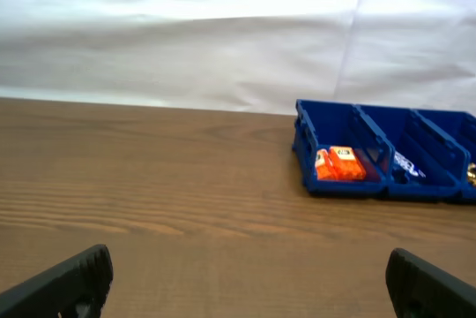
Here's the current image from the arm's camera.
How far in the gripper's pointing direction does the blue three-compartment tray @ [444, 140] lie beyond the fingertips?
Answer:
30.5 centimeters
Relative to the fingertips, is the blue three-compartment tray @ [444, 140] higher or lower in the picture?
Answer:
higher
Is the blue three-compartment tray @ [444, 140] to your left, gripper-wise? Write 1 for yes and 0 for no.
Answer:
0
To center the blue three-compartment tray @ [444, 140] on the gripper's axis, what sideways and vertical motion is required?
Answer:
25.6 centimeters right and 7.5 centimeters down
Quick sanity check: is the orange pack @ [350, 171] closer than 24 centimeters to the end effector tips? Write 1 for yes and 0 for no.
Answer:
0
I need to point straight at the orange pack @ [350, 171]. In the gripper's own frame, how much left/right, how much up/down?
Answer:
12.7 centimeters right and 11.3 centimeters down
